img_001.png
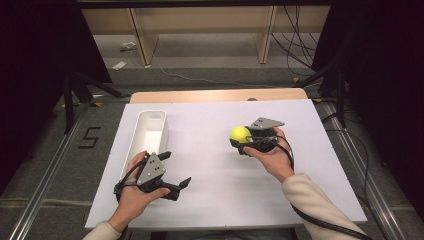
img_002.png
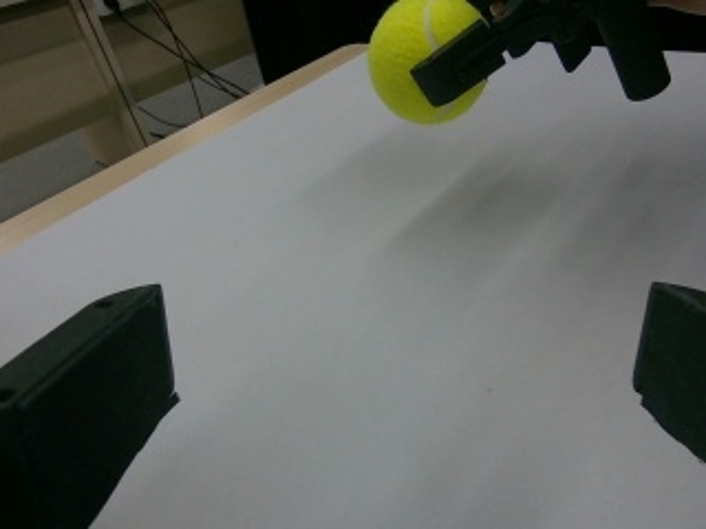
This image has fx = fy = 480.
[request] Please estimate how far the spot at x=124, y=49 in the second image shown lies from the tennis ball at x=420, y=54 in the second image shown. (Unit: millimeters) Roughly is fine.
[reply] approx. 1775mm
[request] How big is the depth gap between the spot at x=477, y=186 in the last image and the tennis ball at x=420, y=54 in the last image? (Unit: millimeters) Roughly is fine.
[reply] approx. 112mm
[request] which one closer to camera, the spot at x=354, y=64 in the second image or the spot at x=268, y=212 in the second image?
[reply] the spot at x=268, y=212 in the second image
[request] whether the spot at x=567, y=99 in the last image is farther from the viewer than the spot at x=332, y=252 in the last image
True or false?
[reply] true
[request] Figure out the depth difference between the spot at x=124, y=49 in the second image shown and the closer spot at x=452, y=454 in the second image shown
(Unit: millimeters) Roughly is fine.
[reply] approx. 1474mm
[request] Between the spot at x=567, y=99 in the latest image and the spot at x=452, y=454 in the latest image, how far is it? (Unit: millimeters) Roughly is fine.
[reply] approx. 376mm
